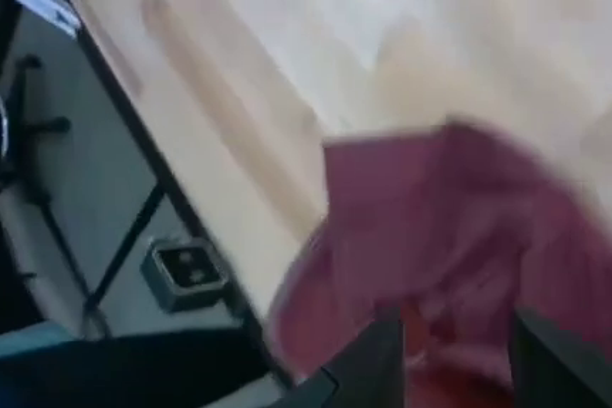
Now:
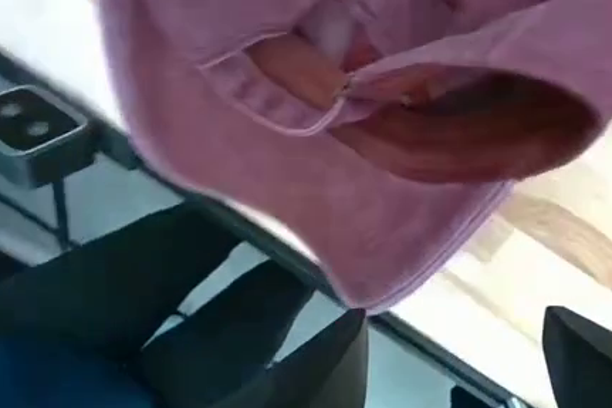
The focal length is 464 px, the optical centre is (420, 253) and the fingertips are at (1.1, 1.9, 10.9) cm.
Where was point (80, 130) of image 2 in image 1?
[222, 284]
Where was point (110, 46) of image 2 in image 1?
[292, 271]
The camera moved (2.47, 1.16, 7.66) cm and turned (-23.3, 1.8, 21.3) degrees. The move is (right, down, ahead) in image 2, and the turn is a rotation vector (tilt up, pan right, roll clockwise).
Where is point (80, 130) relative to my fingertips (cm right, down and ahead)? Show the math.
Match in image 1: (222, 284)
Lens distortion: small
Corrected for the turn = (222, 284) rotated by (23.3, -1.8, -21.3) degrees = (190, 171)
Disparity in x = 190 - 80 = 110 px
Pixels from centre = 190 - 420 = -230 px
Depth = (focal length × move right - pixels from centre × move ahead) / disparity = (464 × 2.47 - (-230) × 7.66) / 110 = (1146.08 - (-1761.8)) / 110 = 2907.88 / 110 = 26.4 cm
Right of the camera ≈ -19.7 cm
Down from the camera ≈ -7.1 cm
From the fingertips = (right, down, depth) - fingertips = (-19.7, -7.1, 26.4) - (1.1, 1.9, 10.9) = (-20.8, -9.0, 15.5) cm
If I closed now, would that point be between the fingertips? no
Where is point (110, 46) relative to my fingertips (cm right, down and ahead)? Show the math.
Match in image 1: (292, 271)
Lens distortion: small
Corrected for the turn = (292, 271) rotated by (23.3, -1.8, -21.3) degrees = (250, 131)
Disparity in x = 250 - 110 = 140 px
Pixels from centre = 250 - 420 = -170 px
Depth = (focal length × move right - pixels from centre × move ahead) / disparity = (464 × 2.47 - (-170) × 7.66) / 140 = (1146.08 - (-1302.2)) / 140 = 2448.28 / 140 = 17.5 cm
Right of the camera ≈ -11.9 cm
Down from the camera ≈ -7.9 cm
From the fingertips = (right, down, depth) - fingertips = (-11.9, -7.9, 17.5) - (1.1, 1.9, 10.9) = (-13.0, -9.8, 6.6) cm
If I closed now, would that point be between the fingertips? no
